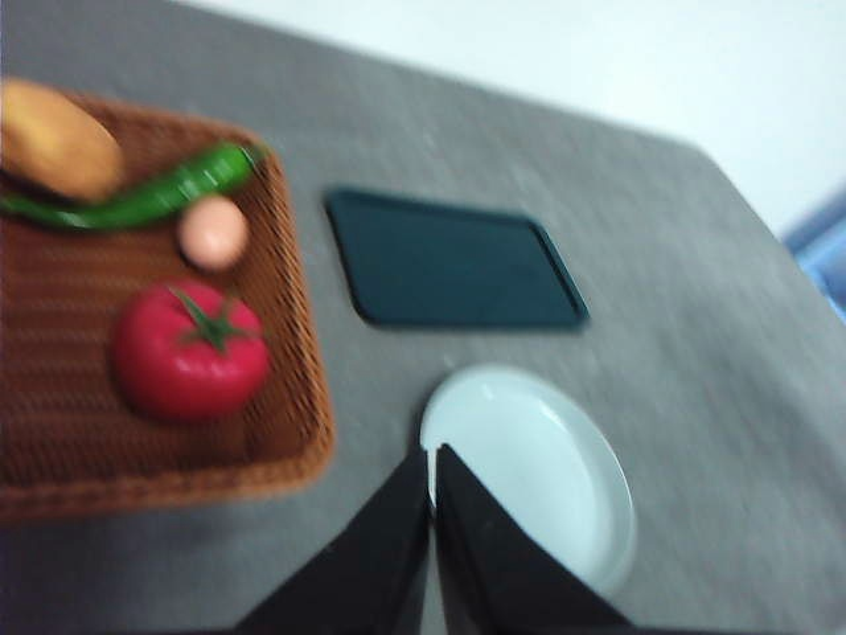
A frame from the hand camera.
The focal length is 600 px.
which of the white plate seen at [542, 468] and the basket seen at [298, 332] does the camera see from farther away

the white plate

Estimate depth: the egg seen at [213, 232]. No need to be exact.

41 cm

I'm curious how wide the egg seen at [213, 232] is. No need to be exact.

5 cm

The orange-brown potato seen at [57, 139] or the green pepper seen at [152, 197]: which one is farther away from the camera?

the green pepper

